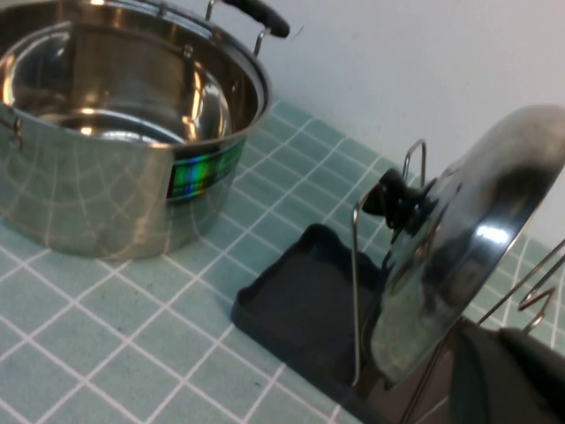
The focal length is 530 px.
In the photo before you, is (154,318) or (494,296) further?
(494,296)

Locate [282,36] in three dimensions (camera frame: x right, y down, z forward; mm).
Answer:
(1, -171, 491)

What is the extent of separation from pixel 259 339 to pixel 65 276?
15.2 centimetres

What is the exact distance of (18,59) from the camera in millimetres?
445

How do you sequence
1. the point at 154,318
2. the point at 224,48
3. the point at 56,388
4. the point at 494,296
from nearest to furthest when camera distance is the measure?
the point at 56,388
the point at 154,318
the point at 224,48
the point at 494,296

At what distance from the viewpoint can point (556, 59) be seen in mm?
539

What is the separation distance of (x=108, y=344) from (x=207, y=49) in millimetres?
275

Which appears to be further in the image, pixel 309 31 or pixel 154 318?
pixel 309 31

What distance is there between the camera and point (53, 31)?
460mm

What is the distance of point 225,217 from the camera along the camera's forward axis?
1.655ft

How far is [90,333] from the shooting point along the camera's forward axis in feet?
1.24

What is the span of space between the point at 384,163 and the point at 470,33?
177 mm

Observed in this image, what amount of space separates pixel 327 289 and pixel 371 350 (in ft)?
0.51

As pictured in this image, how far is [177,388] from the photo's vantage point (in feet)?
1.21

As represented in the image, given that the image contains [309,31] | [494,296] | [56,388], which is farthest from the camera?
[309,31]

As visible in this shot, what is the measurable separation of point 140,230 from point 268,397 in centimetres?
15.4

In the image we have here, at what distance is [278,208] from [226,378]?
8.03 inches

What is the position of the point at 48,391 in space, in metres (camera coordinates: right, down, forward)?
(-0.146, 0.106, 0.340)

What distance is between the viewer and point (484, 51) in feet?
1.86

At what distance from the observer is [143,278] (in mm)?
424

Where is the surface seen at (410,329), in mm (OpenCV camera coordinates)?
(69, 57, 288)

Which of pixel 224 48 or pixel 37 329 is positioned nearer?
pixel 37 329

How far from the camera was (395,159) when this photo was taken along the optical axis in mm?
684
